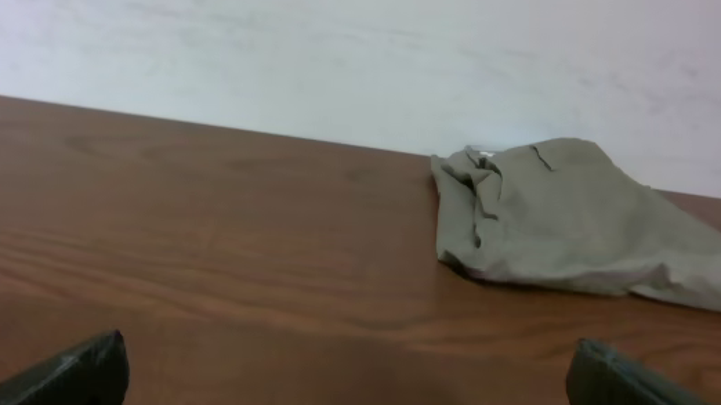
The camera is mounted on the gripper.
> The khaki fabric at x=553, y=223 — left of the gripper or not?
no
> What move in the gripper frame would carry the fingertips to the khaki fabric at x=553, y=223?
19.4 centimeters to the right / 12.1 centimeters down / 31.3 centimeters forward
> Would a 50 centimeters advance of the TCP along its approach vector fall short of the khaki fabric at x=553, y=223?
no
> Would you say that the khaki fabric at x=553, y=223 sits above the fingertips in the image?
yes
